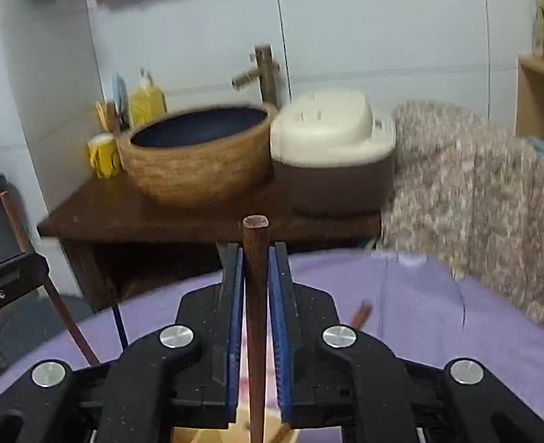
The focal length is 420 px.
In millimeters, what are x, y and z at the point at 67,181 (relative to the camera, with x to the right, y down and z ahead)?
(-556, -92, 1029)

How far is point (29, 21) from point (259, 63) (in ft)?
2.010

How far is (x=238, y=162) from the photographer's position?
0.833 meters

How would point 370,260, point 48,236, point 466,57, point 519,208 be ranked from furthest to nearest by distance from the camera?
point 466,57 → point 48,236 → point 519,208 → point 370,260

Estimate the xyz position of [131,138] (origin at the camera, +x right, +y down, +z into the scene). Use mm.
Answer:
(-338, -194, 944)

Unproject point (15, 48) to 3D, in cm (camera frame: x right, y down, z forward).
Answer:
(-61.4, -38.9, 78.7)

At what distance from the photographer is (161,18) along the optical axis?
105.8cm

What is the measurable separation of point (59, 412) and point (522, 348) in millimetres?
508

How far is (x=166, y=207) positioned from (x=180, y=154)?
6.66 inches

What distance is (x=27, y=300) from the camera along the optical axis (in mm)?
1030

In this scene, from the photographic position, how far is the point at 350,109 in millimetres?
744

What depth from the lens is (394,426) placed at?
0.061 m

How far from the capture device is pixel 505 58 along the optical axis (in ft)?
3.262

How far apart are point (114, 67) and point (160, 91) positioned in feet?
0.565

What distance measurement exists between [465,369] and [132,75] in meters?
1.265

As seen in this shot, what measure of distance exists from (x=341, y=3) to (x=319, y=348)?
3.610 feet

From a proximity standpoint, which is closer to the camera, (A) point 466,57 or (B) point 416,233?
(B) point 416,233

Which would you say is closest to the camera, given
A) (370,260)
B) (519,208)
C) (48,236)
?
(370,260)

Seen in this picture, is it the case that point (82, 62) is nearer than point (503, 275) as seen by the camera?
No

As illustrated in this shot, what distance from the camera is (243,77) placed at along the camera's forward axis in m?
0.998

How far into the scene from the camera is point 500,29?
95.5cm

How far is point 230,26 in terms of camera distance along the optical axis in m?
1.053
